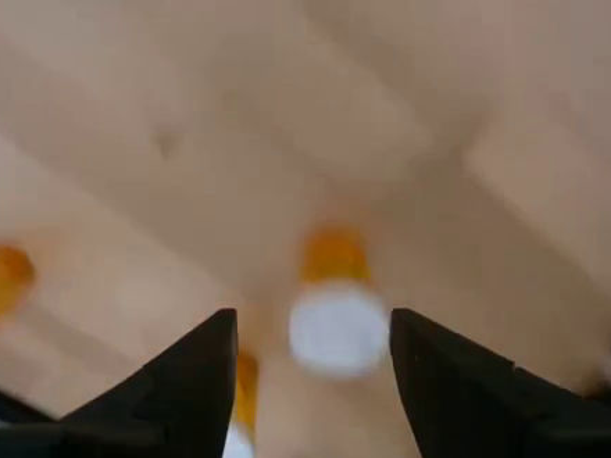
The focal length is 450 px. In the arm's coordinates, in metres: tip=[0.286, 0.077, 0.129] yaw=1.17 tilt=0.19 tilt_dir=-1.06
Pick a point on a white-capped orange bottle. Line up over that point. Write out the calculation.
White-capped orange bottle: pixel (338, 326)
Spot straight below the gripper: (337, 158)
Gap right in the image ≈ 0.004 m
Gap up in the image ≈ -0.053 m
Image right, in the arm's axes = (cos(yaw), sin(yaw)) = (cos(1.17), sin(1.17)) = (0.390, 0.921)
Image up, in the arm's axes = (-sin(yaw), cos(yaw)) = (-0.921, 0.390)
Move = gap right · image right + gap up · image up = 0.004 · (0.390, 0.921) + (-0.053) · (-0.921, 0.390) = (0.050, -0.017) m
Goal = tip + move = (0.286, 0.077) + (0.050, -0.017) = (0.336, 0.060) m
Length of the move = √(0.050² + (-0.017)²) = 0.053 m
Lined up already (within 0.02 m)? 0.053 ≥ 0.02, so no
